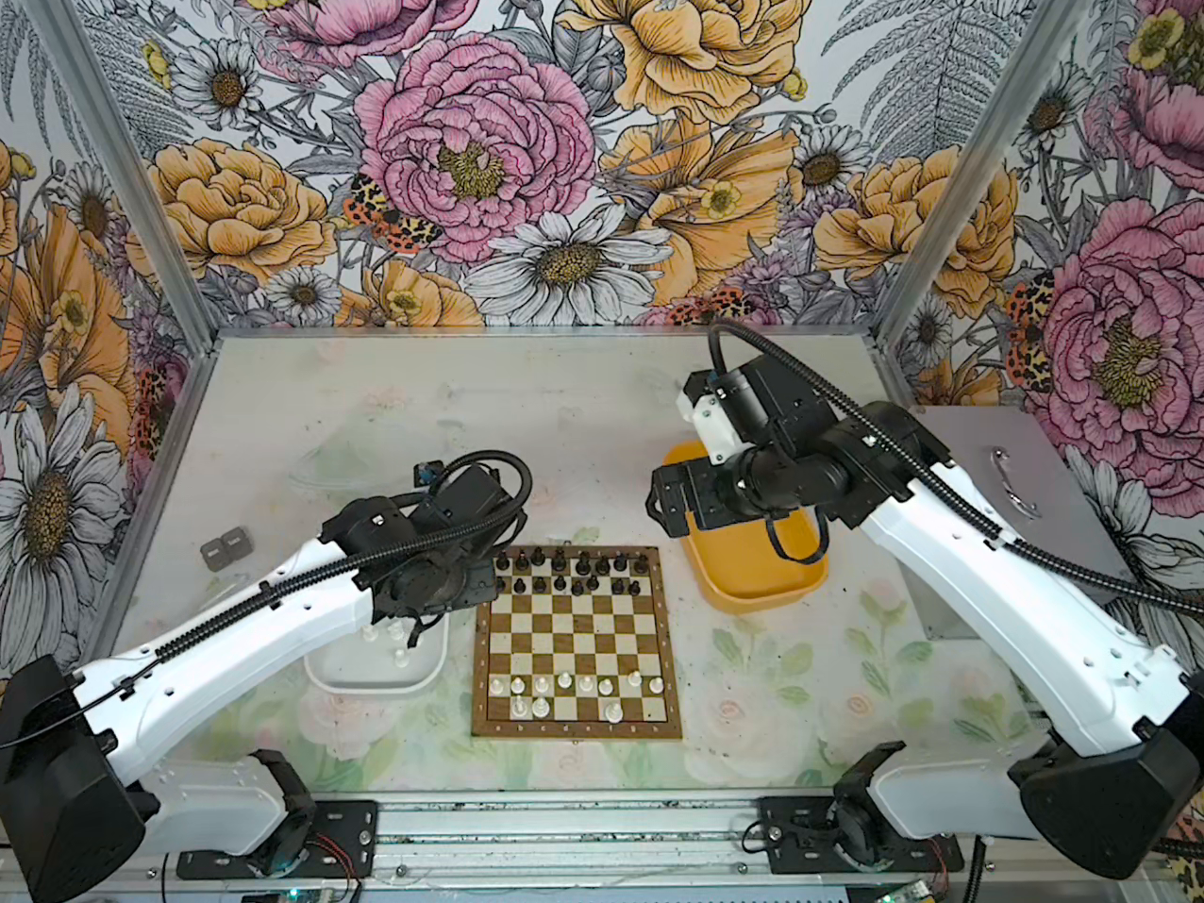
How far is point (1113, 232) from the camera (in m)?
0.819
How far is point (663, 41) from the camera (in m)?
0.920
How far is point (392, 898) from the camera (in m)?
0.722
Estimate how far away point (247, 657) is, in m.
0.458
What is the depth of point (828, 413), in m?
0.564
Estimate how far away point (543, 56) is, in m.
0.935
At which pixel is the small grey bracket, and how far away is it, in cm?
(235, 543), 96.2 cm
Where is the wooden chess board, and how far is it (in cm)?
(574, 642), 87.8 cm
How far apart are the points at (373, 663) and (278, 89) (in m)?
0.755
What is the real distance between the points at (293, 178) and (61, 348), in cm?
39.2
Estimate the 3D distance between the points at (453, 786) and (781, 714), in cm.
38.7
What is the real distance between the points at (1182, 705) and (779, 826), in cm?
45.7
